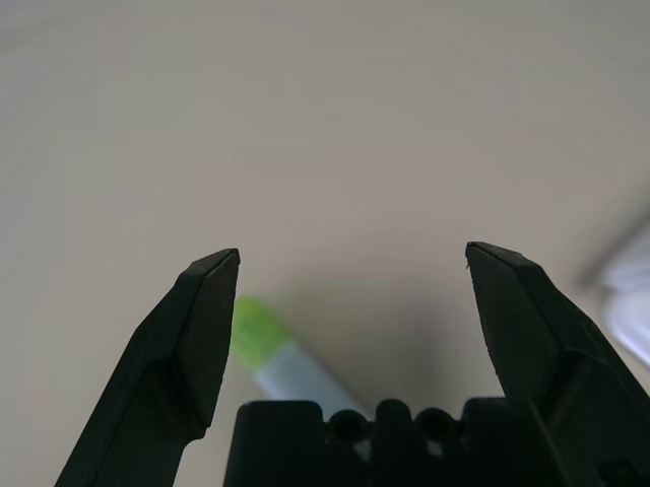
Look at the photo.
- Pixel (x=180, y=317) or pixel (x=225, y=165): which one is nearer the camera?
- Pixel (x=180, y=317)
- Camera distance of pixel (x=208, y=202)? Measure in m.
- 0.248 m
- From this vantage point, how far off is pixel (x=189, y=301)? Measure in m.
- 0.091 m
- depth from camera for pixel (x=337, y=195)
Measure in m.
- 0.236 m
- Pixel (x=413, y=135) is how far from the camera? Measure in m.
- 0.248 m
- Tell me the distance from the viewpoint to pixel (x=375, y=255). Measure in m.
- 0.215 m
